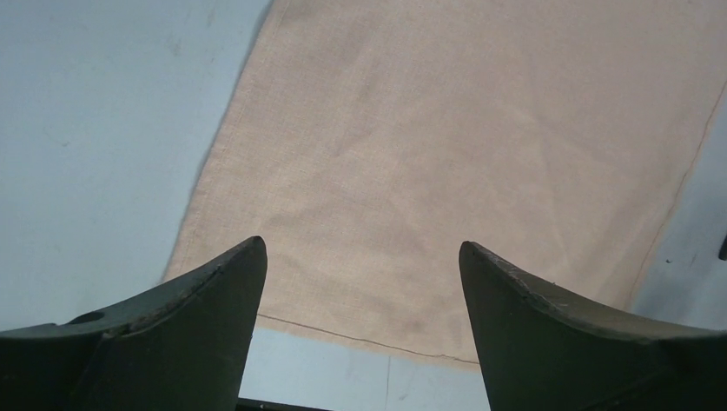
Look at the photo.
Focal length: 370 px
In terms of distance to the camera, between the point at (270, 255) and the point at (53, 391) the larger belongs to the point at (270, 255).
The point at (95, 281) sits 25.5 cm from the camera.
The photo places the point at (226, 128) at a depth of 26.5 cm.
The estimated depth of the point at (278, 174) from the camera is 28.2 cm.
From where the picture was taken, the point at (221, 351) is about 10.7 cm away.
